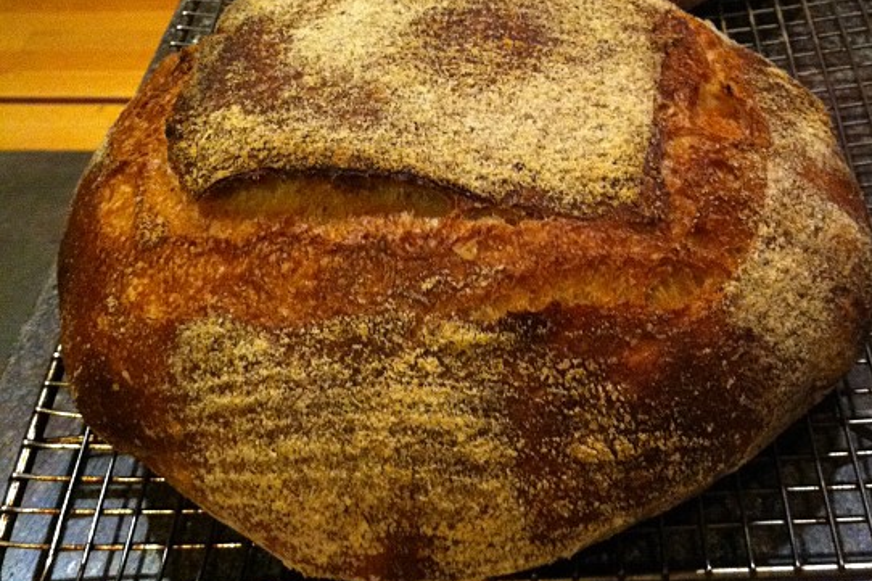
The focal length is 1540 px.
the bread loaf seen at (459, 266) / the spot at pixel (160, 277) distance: 9 centimeters
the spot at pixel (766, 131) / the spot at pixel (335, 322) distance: 16 centimeters
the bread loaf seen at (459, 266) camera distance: 45 centimeters
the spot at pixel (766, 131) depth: 50 centimeters
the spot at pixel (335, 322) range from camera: 45 centimeters
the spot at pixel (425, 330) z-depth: 45 centimeters
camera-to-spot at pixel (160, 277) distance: 47 centimeters
